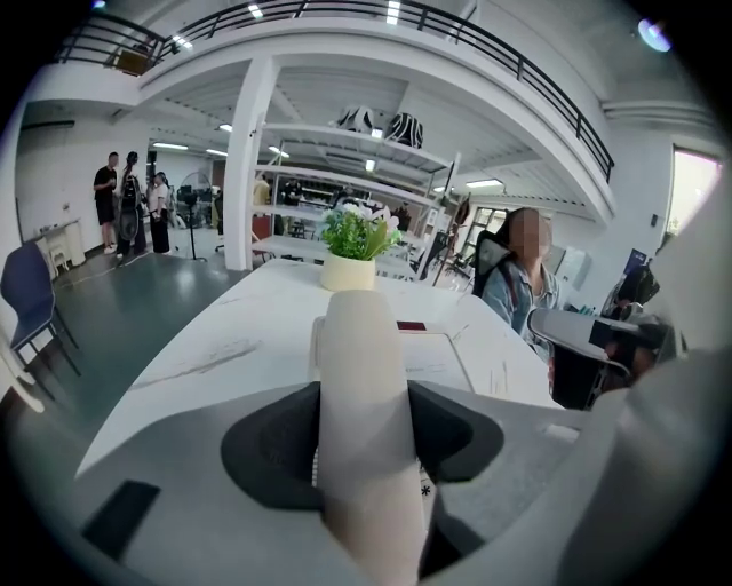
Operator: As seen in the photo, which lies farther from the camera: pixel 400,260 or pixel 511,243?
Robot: pixel 400,260
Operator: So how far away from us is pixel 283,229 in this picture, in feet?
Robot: 8.0 ft
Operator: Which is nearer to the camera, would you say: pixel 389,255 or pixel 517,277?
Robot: pixel 517,277
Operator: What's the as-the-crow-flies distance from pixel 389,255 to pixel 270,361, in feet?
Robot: 7.5 ft
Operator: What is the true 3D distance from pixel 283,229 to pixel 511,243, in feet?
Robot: 9.0 ft
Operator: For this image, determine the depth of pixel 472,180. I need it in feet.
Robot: 10.4 ft
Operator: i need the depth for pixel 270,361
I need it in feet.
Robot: 0.6 ft
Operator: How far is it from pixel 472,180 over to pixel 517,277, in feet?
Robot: 13.6 ft
